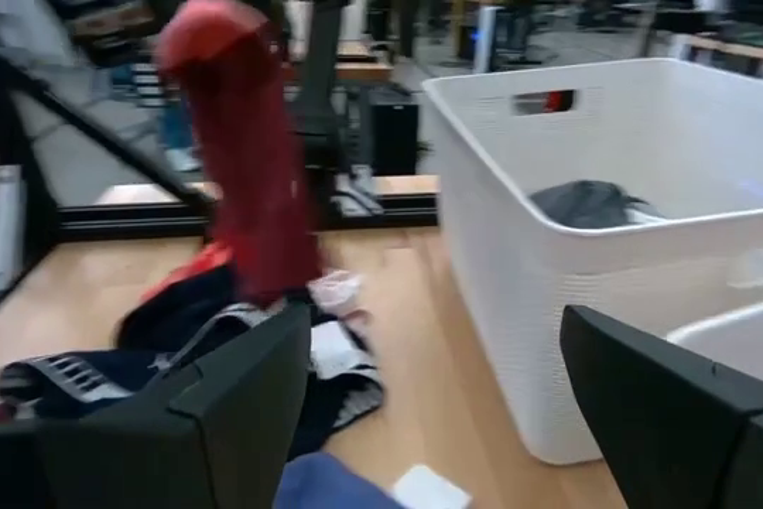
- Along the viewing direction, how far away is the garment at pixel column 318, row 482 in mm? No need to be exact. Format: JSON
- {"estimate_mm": 325}
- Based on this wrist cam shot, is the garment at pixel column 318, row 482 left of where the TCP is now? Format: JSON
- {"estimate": true}
